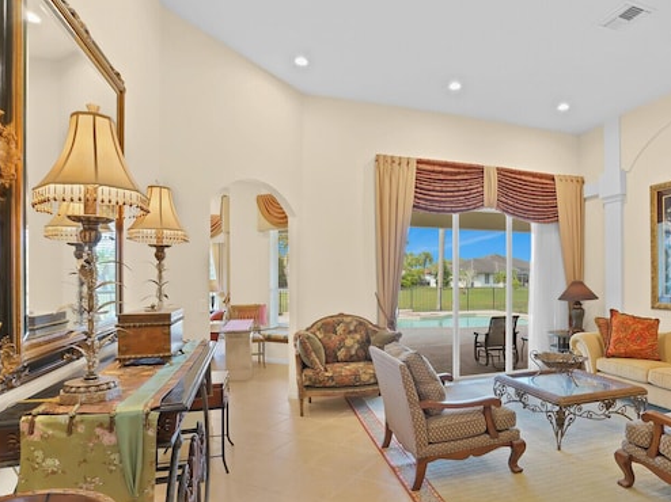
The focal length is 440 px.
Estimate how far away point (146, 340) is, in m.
2.21
